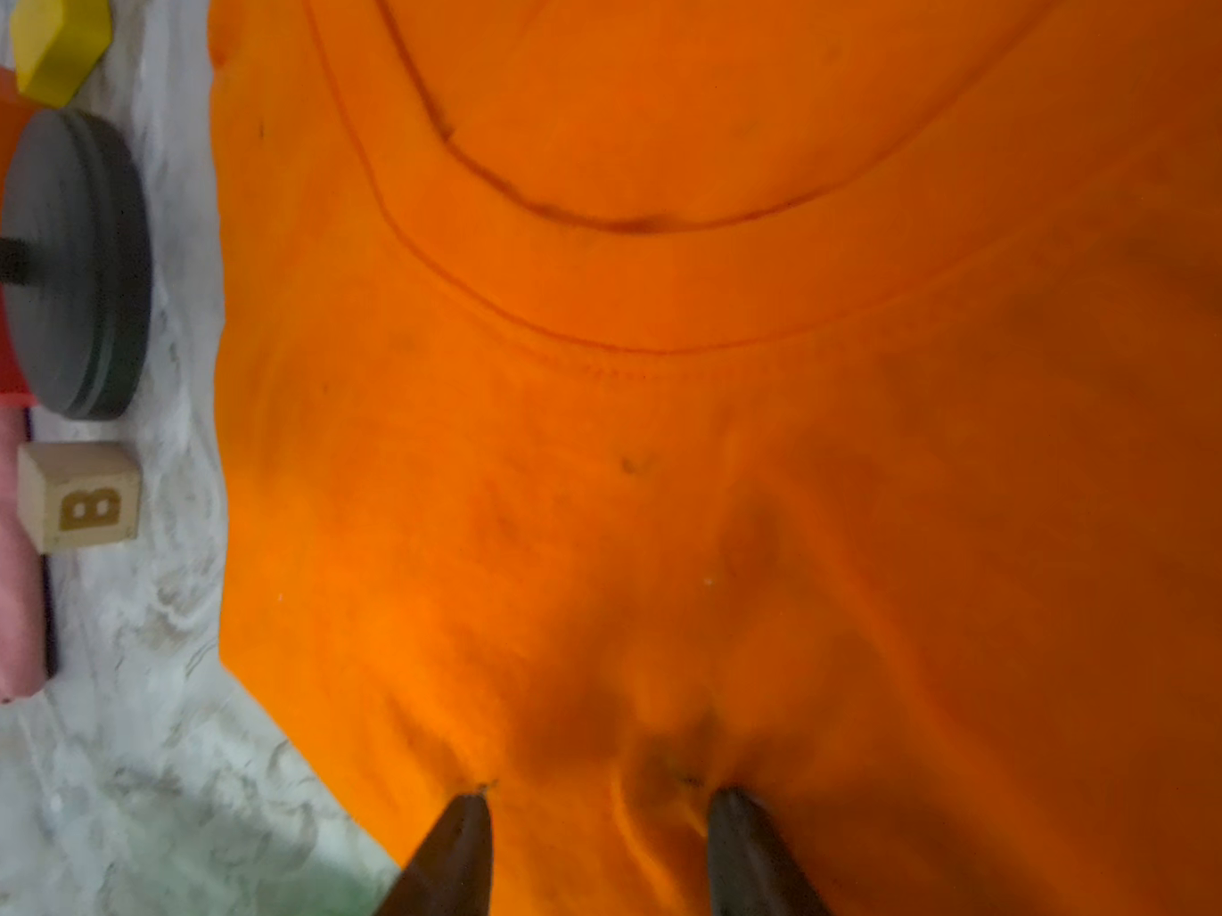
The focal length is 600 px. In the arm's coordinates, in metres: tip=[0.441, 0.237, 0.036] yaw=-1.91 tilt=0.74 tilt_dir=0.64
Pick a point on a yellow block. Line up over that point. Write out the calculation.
Yellow block: at (62, 28)
Where the gripper would land: (624, 809)
Error right in the image ~ -0.236 m
Error up in the image ~ 0.191 m
Image right, in the arm's axes = (cos(yaw), sin(yaw)) = (cos(-1.91), sin(-1.91)) = (-0.333, -0.943)
Image up, in the arm's axes = (-sin(yaw), cos(yaw)) = (0.943, -0.333)
Move = error right * image right + error up * image up = -0.236 * (-0.333, -0.943) + 0.191 * (0.943, -0.333) = (0.259, 0.159) m
New position = tip + move = (0.441, 0.237) + (0.259, 0.159) = (0.700, 0.396) m
Length of the move = sqrt(0.259**2 + 0.159**2) = 0.304 m
Lined up before moving (within 0.02 m)? 0.304 >= 0.02, so no
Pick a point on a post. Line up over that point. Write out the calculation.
Post: at (76, 259)
Where the gripper would land: (624, 809)
Error right in the image ~ -0.224 m
Error up in the image ~ 0.113 m
Image right, in the arm's axes = (cos(yaw), sin(yaw)) = (cos(-1.91), sin(-1.91)) = (-0.333, -0.943)
Image up, in the arm's axes = (-sin(yaw), cos(yaw)) = (0.943, -0.333)
Move = error right * image right + error up * image up = -0.224 * (-0.333, -0.943) + 0.113 * (0.943, -0.333) = (0.181, 0.174) m
New position = tip + move = (0.441, 0.237) + (0.181, 0.174) = (0.622, 0.411) m
Length of the move = sqrt(0.181**2 + 0.174**2) = 0.251 m
Lined up before moving (within 0.02 m)? 0.251 >= 0.02, so no
